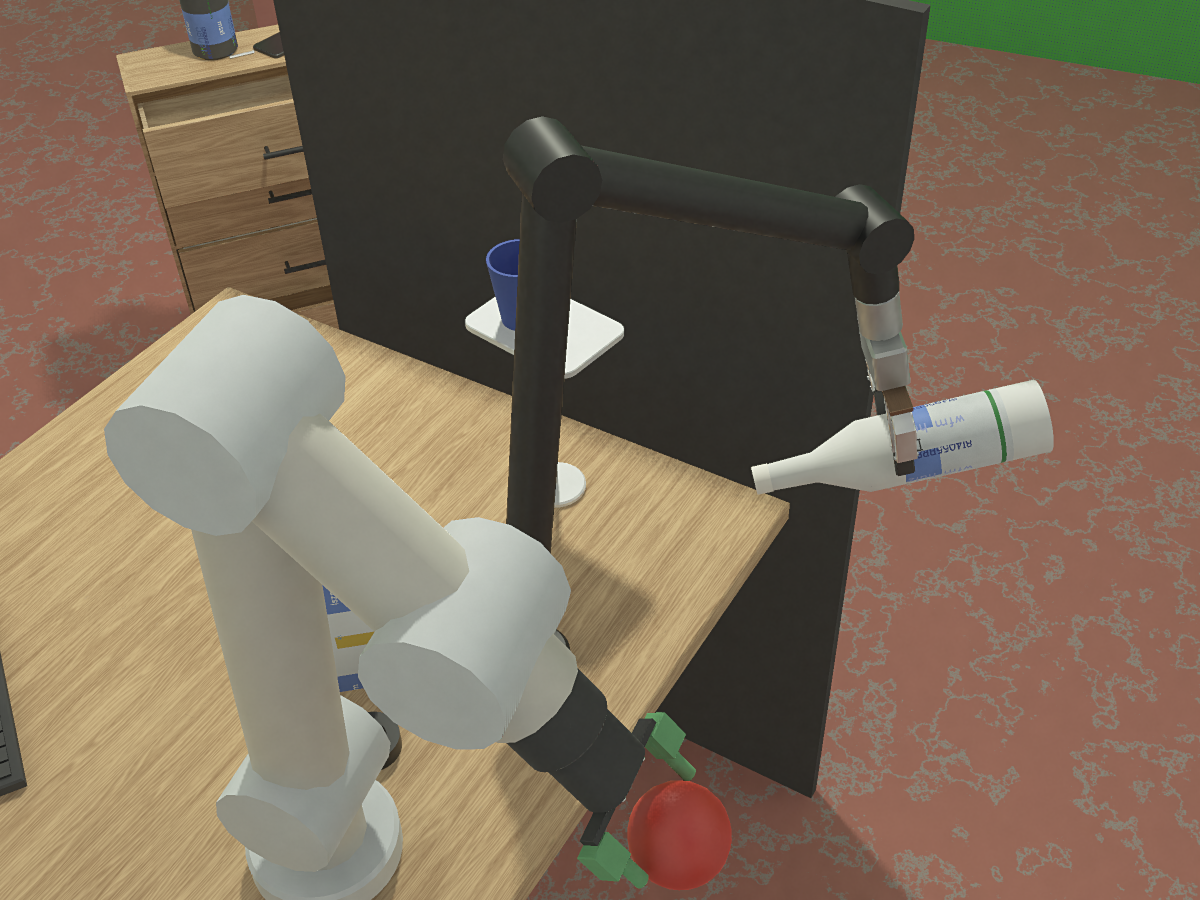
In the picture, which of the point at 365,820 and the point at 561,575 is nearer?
the point at 561,575

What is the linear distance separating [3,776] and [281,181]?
1449 mm

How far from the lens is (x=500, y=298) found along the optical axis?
1395 mm

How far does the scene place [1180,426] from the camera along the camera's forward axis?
2.95 meters

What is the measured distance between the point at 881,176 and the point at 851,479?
13.58 inches

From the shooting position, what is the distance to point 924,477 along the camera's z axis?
138.6cm

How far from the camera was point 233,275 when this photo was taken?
2.74 m

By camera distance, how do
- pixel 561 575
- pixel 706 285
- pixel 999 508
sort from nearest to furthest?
pixel 561 575 < pixel 706 285 < pixel 999 508

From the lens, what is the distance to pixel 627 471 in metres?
1.61

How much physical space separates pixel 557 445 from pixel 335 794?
34.8cm

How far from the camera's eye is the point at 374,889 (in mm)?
1206

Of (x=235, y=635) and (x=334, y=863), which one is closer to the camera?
(x=235, y=635)

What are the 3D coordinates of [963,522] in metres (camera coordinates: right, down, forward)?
(0.741, 0.148, 2.754)

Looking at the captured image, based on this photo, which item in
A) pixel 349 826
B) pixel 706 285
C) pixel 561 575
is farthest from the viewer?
pixel 706 285

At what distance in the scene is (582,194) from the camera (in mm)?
1002

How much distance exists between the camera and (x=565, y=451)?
1.64 metres

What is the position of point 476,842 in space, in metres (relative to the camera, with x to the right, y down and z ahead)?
(-0.115, 0.364, 1.253)

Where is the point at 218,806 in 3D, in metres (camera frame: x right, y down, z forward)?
(-0.319, 0.299, 1.132)

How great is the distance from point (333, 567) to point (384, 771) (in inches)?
20.17

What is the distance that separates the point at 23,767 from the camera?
132.4 cm

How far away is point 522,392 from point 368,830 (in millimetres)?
430

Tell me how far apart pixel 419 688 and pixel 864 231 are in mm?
571

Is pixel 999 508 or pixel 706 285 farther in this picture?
pixel 999 508
